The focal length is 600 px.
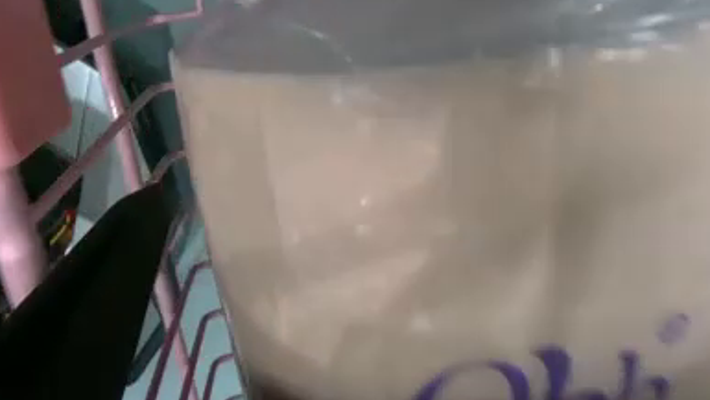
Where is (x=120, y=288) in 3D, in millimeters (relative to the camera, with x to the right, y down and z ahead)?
(-43, 16, 109)

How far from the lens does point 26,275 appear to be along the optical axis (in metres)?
0.099

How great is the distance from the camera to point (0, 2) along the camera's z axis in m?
0.099

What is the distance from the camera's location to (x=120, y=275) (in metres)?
0.110

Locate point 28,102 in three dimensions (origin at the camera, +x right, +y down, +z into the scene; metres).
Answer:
(-0.056, -0.017, 0.103)

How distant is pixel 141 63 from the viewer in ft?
2.362

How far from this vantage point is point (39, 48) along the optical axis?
4.32 inches

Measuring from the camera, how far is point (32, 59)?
0.351ft

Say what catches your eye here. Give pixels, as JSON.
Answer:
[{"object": "pale pack", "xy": [500, 157]}]

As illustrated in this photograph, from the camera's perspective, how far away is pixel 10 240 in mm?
97

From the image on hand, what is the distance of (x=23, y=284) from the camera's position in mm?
99
